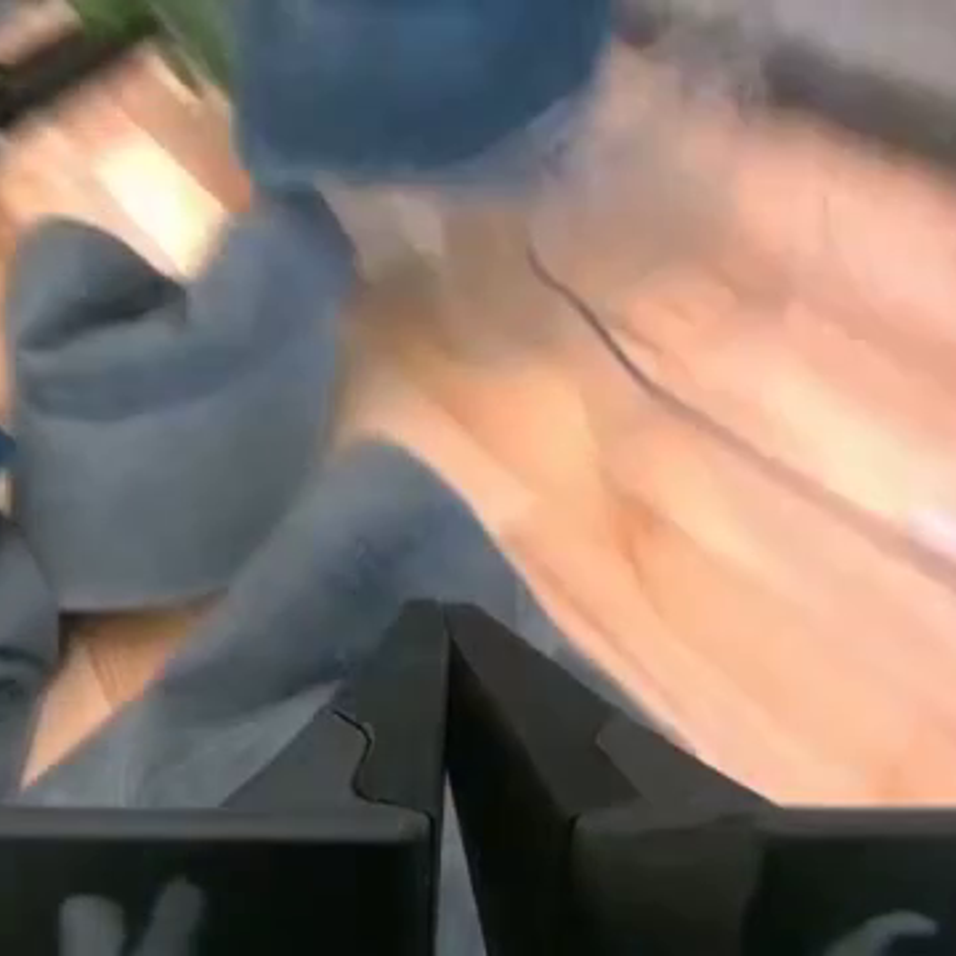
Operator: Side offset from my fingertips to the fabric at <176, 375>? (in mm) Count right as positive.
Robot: -85
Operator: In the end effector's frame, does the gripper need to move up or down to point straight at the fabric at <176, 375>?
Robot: down
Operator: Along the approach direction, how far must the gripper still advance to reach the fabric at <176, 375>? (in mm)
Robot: 235
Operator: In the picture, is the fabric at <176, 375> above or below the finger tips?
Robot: above
